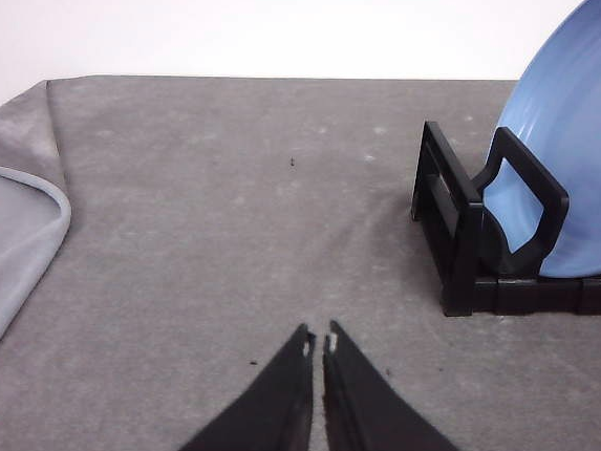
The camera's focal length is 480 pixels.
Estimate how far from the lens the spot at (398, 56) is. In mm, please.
Somewhere near 678mm.

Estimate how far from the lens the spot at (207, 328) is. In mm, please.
Somewhere near 284mm.

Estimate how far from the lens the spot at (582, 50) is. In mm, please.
Somewhere near 332mm.

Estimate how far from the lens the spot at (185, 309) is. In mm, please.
Somewhere near 298mm.

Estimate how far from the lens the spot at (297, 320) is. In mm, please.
Somewhere near 288mm.

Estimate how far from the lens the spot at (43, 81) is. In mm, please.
Somewhere near 690mm.

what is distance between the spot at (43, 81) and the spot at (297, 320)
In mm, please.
Just about 600mm.

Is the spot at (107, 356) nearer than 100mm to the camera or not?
no

